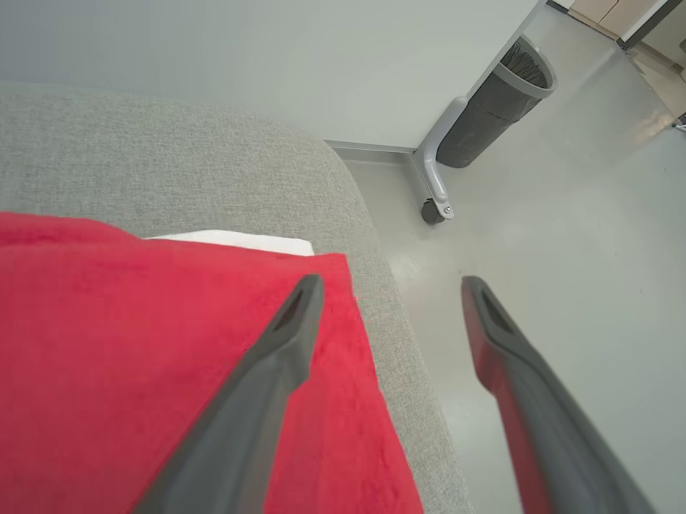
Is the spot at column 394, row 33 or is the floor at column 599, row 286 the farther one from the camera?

the floor at column 599, row 286

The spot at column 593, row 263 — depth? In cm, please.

108.6 centimeters

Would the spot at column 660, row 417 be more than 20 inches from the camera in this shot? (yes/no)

yes

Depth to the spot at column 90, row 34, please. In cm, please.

45.9 centimeters

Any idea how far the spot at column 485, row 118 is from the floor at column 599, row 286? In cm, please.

67.2 centimeters

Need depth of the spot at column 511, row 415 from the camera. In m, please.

0.068 meters

